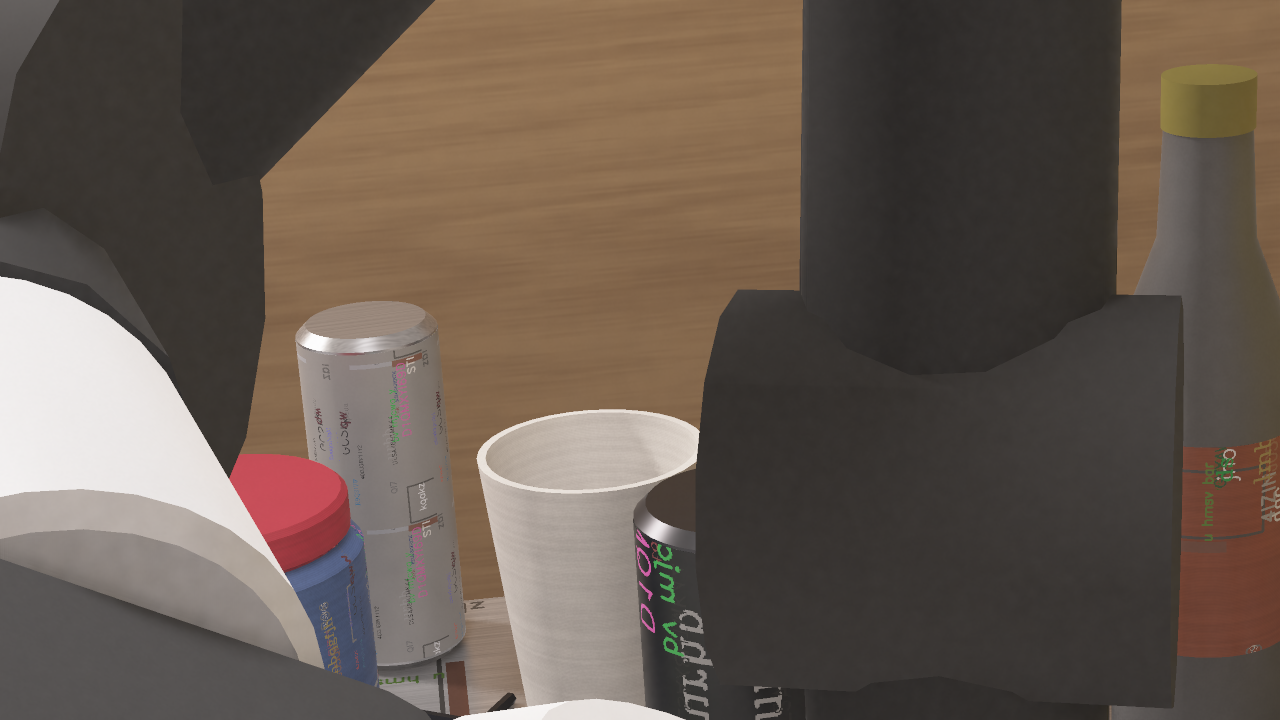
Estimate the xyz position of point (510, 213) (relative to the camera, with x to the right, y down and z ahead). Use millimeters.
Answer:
(-67, -76, 1255)

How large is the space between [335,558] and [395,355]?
117 mm

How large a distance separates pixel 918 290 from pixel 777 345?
34mm

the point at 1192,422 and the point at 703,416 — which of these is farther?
the point at 1192,422

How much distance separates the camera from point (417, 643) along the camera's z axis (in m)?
0.92

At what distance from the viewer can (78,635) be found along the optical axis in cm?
23.5

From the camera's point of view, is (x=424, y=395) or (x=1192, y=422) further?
(x=424, y=395)

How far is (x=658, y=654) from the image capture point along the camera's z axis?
29.35 inches

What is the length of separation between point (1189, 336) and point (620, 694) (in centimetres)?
22.4

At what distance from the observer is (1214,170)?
76.7 cm

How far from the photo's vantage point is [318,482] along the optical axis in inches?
31.69

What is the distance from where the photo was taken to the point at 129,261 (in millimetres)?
343

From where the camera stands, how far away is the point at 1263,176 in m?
1.30

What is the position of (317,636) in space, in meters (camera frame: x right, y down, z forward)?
(-0.104, 0.089, 0.780)

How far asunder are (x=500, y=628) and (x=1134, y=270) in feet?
1.64

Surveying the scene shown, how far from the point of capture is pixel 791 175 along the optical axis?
126.5 cm

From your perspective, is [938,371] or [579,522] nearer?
[938,371]
